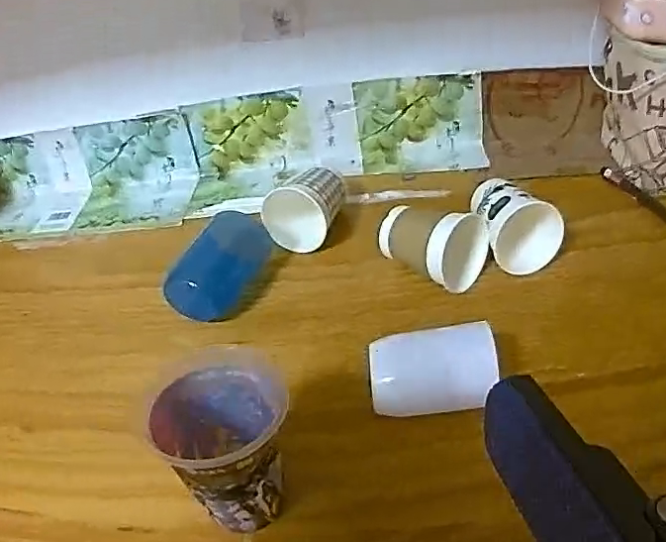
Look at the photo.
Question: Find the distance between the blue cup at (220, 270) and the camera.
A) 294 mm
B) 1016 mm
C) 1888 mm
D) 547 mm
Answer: D

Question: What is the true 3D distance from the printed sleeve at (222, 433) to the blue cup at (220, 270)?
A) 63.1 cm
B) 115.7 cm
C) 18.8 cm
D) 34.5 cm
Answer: C

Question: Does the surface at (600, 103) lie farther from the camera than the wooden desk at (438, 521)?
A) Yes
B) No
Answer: A

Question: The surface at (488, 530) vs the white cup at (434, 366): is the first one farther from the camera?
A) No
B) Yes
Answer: A

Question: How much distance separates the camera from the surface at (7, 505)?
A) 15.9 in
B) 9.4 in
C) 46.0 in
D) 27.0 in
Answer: A

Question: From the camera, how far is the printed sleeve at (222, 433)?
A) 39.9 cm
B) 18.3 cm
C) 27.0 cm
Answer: A

